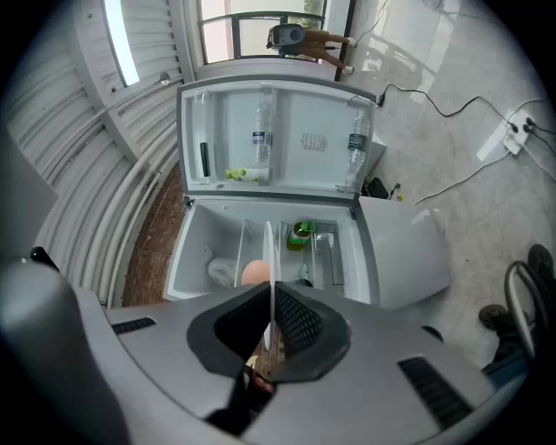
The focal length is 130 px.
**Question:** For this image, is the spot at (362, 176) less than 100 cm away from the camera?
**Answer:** Yes

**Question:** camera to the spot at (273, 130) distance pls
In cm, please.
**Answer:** 39.7 cm

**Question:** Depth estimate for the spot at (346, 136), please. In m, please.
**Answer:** 0.401 m

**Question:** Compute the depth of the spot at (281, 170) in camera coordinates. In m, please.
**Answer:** 0.481 m

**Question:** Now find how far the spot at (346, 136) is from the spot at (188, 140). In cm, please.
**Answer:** 60.6 cm

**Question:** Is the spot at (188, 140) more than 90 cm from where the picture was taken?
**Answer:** No

